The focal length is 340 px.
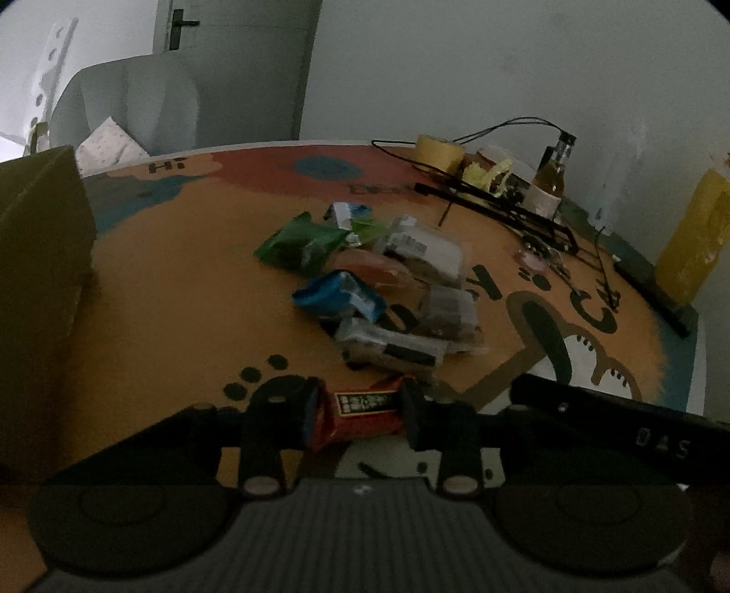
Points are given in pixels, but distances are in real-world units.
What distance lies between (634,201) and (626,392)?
1.804 feet

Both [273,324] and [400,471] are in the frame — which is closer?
[400,471]

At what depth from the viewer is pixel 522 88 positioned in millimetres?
677

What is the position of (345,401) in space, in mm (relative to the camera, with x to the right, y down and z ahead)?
(-6, 38, 130)

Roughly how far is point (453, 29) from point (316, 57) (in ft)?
3.36

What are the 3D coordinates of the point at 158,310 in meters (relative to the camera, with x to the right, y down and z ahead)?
(-0.135, 0.003, 0.197)

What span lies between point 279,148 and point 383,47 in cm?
100.7

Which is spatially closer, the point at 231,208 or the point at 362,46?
the point at 231,208

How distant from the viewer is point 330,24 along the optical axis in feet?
4.28

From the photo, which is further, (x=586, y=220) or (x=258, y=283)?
(x=586, y=220)

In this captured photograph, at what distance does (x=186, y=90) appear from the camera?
719 mm

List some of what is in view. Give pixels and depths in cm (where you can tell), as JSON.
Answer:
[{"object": "clear-wrapped dark bar", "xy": [393, 349]}, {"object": "blue packet", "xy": [338, 296], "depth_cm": 19.8}, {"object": "brown cardboard box", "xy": [41, 274]}, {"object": "yellow bag", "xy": [694, 246]}, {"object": "red snack bar", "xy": [365, 413], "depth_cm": 12.9}, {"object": "green packet", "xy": [301, 243], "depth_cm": 23.4}]

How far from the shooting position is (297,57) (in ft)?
4.99

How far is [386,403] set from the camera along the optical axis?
134 mm

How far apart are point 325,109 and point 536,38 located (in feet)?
3.94

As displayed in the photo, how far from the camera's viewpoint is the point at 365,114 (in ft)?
4.20

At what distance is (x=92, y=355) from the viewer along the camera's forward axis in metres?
0.16

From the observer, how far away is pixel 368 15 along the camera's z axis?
106.1 centimetres
